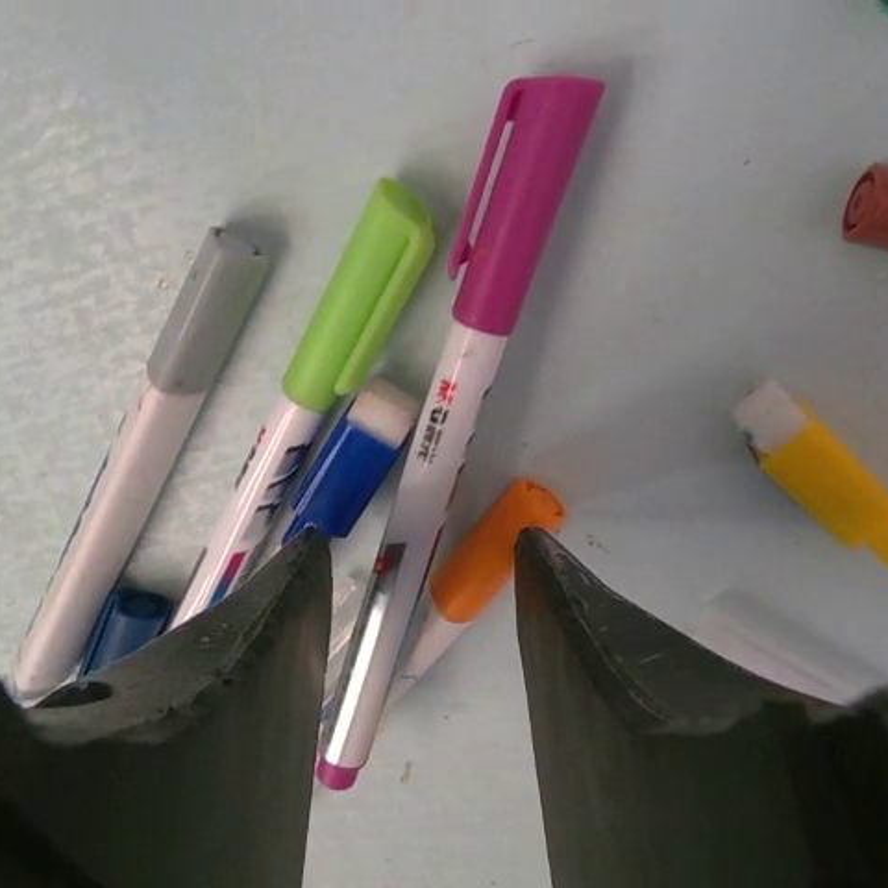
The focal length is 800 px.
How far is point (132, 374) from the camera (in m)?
0.160
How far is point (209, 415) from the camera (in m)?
0.160
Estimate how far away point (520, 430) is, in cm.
15.2
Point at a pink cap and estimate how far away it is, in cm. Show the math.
Location: (546, 110)
Endpoints: (464, 325), (559, 76)
Size in pixels = sqrt((559 - 464)**2 + (325 - 76)**2) = 267 px
Real size ~ 4.0 cm
Depth = focal length * real size / size in pixels = 800 * 4.0 / 267 = 12.0 cm
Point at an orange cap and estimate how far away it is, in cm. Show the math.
Location: (468, 578)
Endpoints: (438, 609), (549, 490)
Size in pixels = sqrt((549 - 438)**2 + (609 - 490)**2) = 163 px
Real size ~ 3.2 cm
Depth = focal length * real size / size in pixels = 800 * 3.2 / 163 = 15.7 cm
